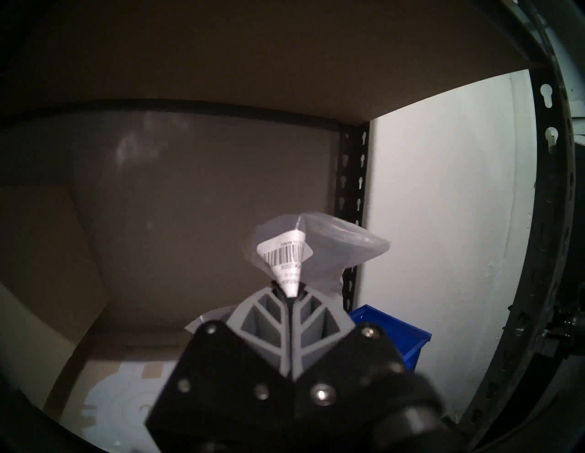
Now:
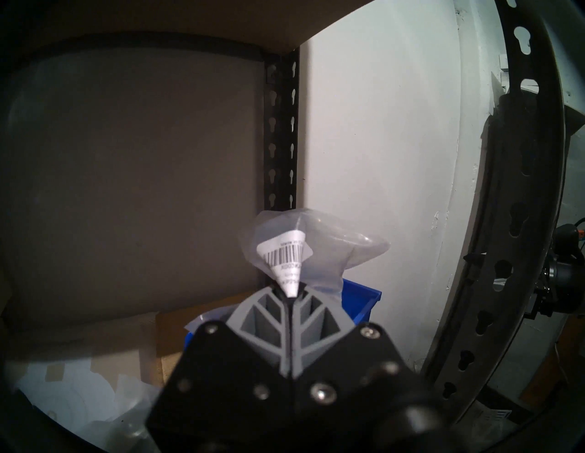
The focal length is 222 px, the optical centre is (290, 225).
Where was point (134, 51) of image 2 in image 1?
[239, 120]
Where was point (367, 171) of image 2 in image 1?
[424, 220]
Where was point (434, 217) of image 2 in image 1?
[489, 264]
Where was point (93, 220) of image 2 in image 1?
[197, 249]
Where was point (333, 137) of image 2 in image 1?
[394, 190]
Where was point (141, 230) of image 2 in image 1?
[233, 260]
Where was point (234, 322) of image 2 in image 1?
on the gripper
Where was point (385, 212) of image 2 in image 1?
[441, 258]
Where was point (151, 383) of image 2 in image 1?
hidden
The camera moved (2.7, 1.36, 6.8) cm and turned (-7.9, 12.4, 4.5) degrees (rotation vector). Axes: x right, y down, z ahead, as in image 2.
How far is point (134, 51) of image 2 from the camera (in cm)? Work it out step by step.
Match in image 1: (239, 120)
Lens distortion: too large to triangulate
Depth ≈ 21.1 cm
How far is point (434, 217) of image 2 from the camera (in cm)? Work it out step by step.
Match in image 1: (489, 264)
Lens distortion: too large to triangulate
Depth ≈ 68.1 cm
